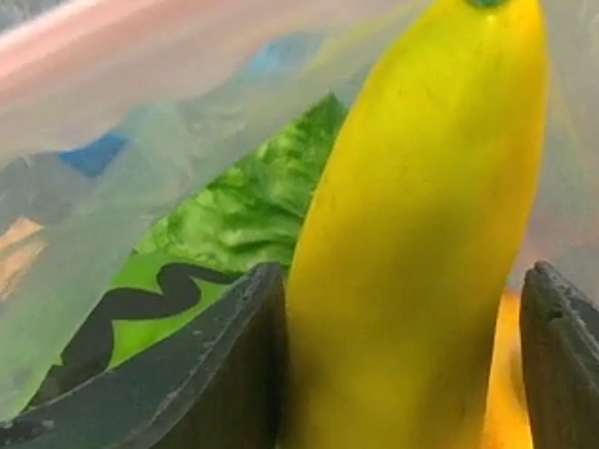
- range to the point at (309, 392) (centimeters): 13.1
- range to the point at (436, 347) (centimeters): 12.3
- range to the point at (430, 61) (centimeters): 11.1
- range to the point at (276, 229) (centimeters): 23.5
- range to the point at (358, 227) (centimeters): 12.0
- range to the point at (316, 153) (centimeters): 23.8
